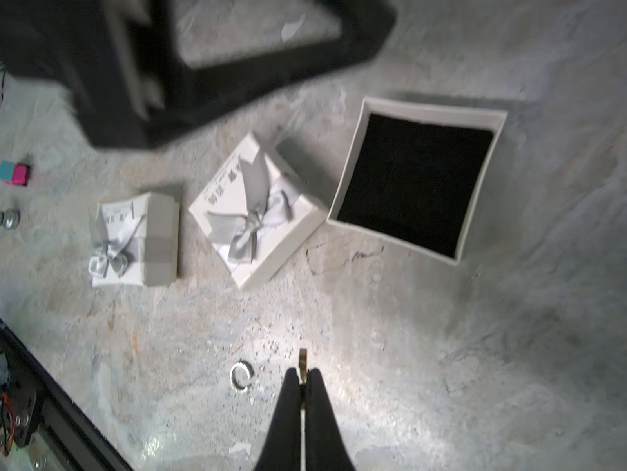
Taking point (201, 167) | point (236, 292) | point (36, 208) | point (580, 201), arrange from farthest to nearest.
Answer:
point (36, 208) > point (201, 167) > point (236, 292) > point (580, 201)

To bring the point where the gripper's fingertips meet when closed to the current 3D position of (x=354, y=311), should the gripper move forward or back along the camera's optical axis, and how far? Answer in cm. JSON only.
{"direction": "forward", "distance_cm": 8.6}

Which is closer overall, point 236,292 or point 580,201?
point 580,201

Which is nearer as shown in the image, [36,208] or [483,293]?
[483,293]

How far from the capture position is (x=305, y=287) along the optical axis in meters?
0.195

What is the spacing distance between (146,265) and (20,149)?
395 millimetres

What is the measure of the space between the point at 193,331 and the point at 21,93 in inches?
19.78

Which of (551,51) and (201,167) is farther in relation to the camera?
(201,167)

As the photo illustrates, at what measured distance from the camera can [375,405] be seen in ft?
0.564

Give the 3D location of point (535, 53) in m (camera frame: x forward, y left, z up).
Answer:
(0.160, -0.129, 0.099)

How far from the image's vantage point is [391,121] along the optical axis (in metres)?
0.163

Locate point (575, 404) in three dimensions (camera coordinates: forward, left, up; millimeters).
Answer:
(141, -131, -79)

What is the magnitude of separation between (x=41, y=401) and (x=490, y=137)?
0.495 meters

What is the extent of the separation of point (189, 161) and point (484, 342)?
0.267 m

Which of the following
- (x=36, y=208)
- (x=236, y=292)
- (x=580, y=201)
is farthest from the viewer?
(x=36, y=208)

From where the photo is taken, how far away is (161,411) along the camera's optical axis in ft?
0.764

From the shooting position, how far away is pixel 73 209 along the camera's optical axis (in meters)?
0.314

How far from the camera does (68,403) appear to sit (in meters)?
0.279

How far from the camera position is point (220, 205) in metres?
0.182

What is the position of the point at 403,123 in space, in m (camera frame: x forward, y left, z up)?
(0.161, -0.053, 0.062)

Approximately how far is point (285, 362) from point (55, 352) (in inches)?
12.23

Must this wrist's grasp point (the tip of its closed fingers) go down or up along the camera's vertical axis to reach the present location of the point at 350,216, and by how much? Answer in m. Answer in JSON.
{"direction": "up", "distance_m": 0.061}

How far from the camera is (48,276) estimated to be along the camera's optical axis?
1.047 ft

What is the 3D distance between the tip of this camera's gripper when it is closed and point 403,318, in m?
0.097

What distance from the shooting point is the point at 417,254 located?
0.566ft

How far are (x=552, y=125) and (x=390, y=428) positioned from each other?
189 millimetres

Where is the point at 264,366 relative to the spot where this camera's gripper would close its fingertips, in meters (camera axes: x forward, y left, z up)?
(0.106, 0.033, -0.043)
